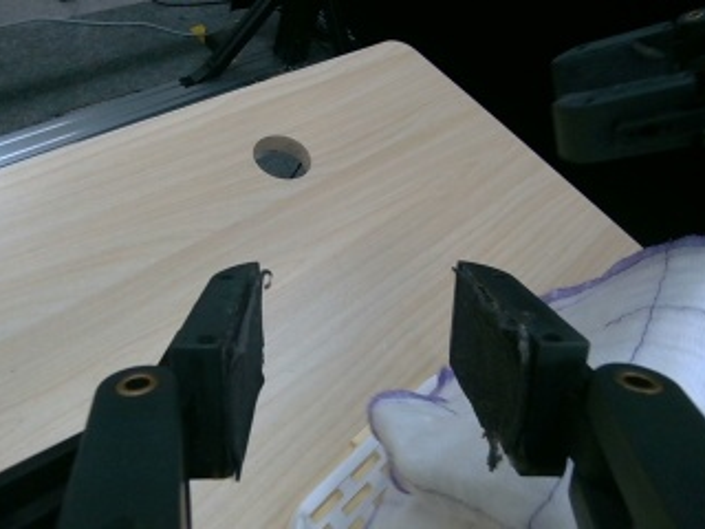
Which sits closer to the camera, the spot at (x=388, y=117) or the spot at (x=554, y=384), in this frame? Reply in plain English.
Pretty sure it's the spot at (x=554, y=384).

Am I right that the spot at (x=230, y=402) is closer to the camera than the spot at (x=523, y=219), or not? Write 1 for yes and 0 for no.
1

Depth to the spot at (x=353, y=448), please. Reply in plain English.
Close to 28 cm.

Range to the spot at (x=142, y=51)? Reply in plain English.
I'd say 131 cm.

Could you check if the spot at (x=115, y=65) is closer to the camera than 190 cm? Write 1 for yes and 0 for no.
1

